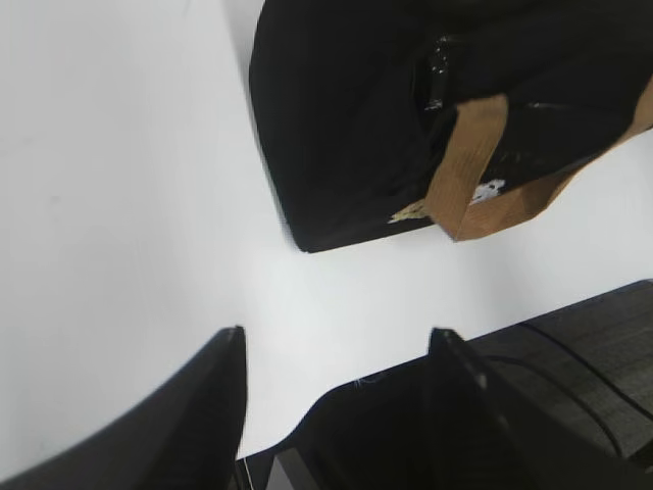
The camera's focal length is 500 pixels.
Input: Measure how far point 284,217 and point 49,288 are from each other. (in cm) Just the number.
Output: 17.3
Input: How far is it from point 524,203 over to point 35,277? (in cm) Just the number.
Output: 34.4
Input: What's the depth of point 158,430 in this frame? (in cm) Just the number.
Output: 7.5
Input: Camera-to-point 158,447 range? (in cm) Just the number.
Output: 7.0
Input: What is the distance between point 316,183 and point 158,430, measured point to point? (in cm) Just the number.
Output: 23.3
